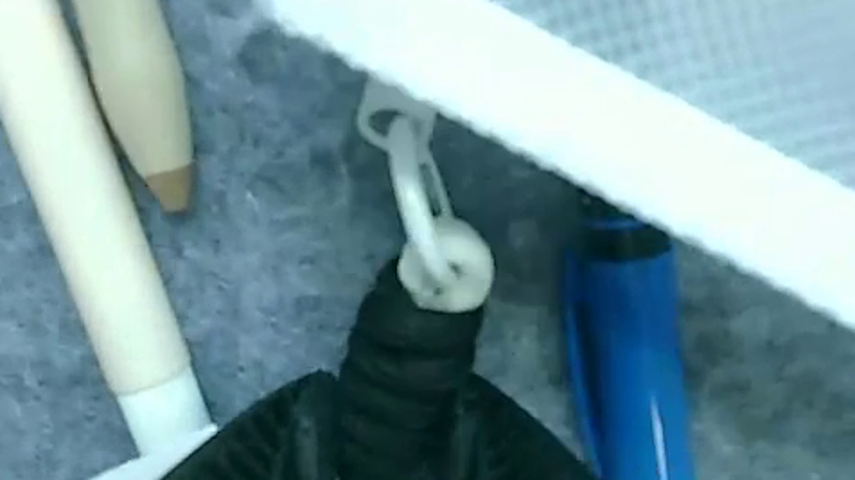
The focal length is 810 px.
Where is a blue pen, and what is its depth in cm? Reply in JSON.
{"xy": [622, 297], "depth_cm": 10.3}
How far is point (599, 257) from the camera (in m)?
0.103
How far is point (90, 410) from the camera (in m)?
0.129
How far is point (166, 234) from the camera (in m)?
0.118
